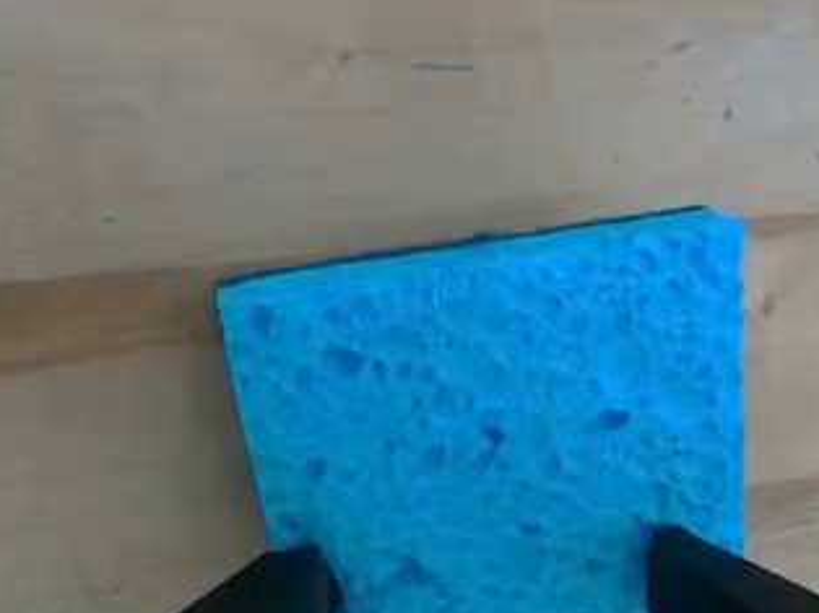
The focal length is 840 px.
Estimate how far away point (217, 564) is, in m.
0.114
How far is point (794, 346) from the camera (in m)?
0.148
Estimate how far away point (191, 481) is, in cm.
11.0
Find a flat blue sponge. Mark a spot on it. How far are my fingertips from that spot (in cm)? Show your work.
Where the fingertips would meet: pixel (475, 558), depth ≈ 11.0 cm
Flat blue sponge: pixel (495, 429), depth ≈ 10.1 cm
Ahead = object depth - fingertip depth = 10.1 - 11.0 = -0.9 cm
Right of the fingertips ≈ 0.2 cm
Down from the fingertips ≈ -1.7 cm
Straight-line distance = √(ahead² + right² + down²) = √((-0.9)² + 0.2² + (-1.7)²) = 1.9 cm
